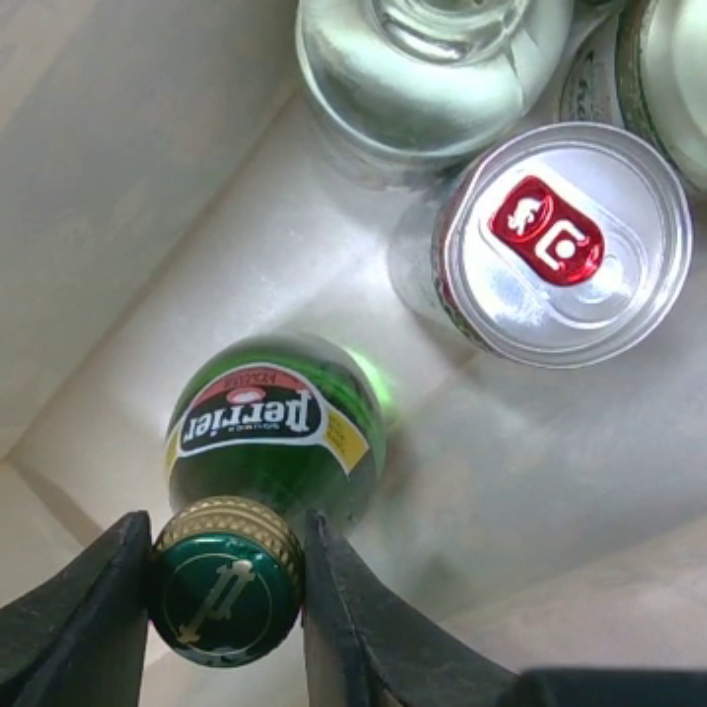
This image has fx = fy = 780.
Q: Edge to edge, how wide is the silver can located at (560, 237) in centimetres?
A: ~5.4cm
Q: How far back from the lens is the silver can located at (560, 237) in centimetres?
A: ~16.4cm
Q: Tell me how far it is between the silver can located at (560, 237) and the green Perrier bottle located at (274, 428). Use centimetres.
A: ~7.5cm
